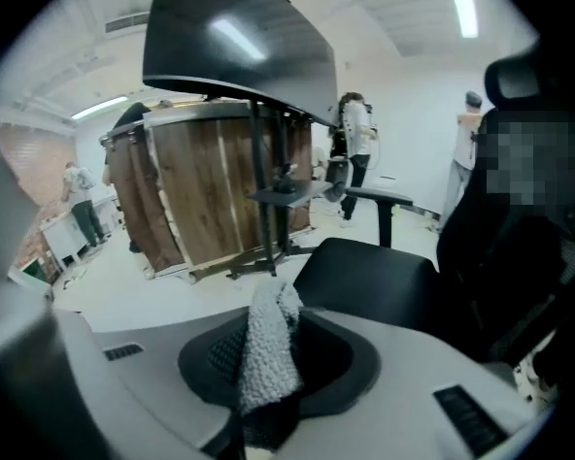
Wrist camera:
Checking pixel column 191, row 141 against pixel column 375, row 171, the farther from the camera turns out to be pixel column 375, row 171.
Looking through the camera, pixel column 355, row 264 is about 43 cm away.
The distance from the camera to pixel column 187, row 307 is 71 cm.
